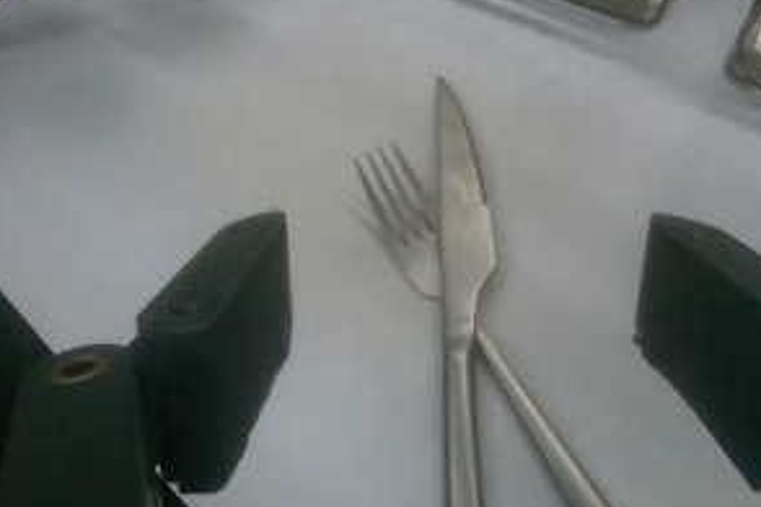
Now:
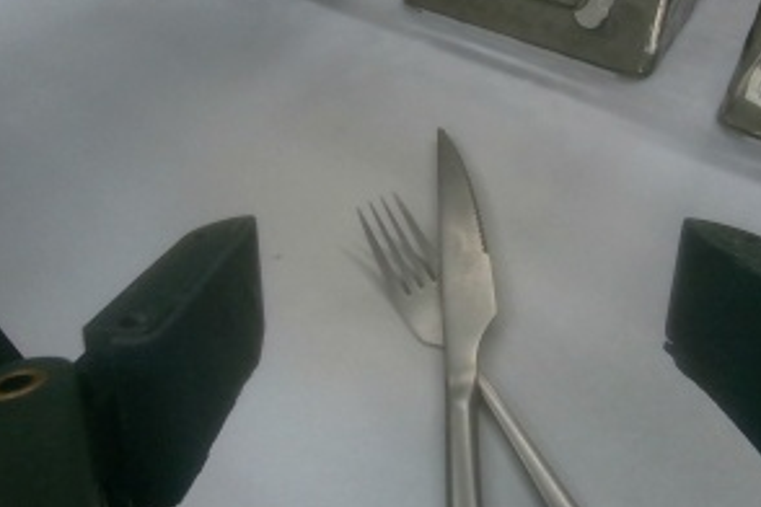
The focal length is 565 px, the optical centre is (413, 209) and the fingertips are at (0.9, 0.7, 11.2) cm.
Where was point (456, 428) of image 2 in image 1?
[453, 379]
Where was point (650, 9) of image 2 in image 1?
out of view
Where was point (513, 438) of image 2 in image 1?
[511, 389]
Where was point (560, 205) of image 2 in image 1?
[561, 157]
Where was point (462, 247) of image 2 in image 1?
[460, 198]
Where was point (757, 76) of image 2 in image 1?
out of view
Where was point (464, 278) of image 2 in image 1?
[463, 230]
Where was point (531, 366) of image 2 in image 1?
[529, 318]
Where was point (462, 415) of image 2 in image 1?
[459, 366]
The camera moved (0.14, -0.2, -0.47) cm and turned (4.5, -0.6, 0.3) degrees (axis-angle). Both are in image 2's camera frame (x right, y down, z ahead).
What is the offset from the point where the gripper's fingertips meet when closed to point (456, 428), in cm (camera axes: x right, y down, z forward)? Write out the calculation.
Match in image 1: (453, 379)
Lens distortion: small
Corrected for the turn = (453, 379) rotated by (-4.5, 0.6, -0.3) degrees = (461, 429)
Shift in x = 461 - 456 = 5 px, too small to triangulate
Depth by eye ≈ 18.7 cm
Right of the camera = (x - centre x) · depth / focal length = (456 - 413) · 18.7 / 565 = 1.4 cm
Down from the camera = (y - centre y) · depth / focal length = (428 - 209) · 18.7 / 565 = 7.2 cm
Offset = (right, down, depth) - fingertips = (1.4, 7.2, 18.7) - (0.9, 0.7, 11.2) = (0.5, 6.5, 7.5) cm
Between the fingers? no
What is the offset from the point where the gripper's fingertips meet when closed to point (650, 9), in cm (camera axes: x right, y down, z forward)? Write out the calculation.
Match in image 1: out of view, so can't triangulate
Depth by eye ≈ 23.7 cm
Right of the camera ≈ 10.1 cm
Down from the camera ≈ -8.5 cm
Offset = (right, down, depth) - fingertips = (10.1, -8.5, 23.7) - (0.9, 0.7, 11.2) = (9.2, -9.2, 12.5) cm
Between the fingers? no
